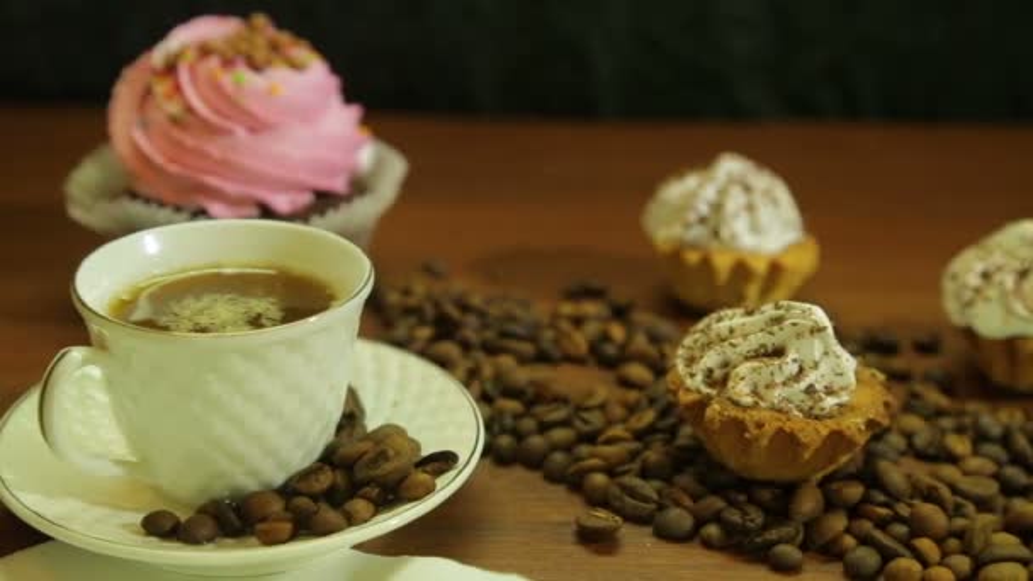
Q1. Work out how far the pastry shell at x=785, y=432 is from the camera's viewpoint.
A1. 488 mm

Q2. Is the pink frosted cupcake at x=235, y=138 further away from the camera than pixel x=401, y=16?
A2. nope

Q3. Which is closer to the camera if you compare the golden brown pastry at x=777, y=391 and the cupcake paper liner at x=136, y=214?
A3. the golden brown pastry

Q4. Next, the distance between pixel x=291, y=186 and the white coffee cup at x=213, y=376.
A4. 166 mm

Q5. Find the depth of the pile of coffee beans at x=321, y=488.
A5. 466 mm

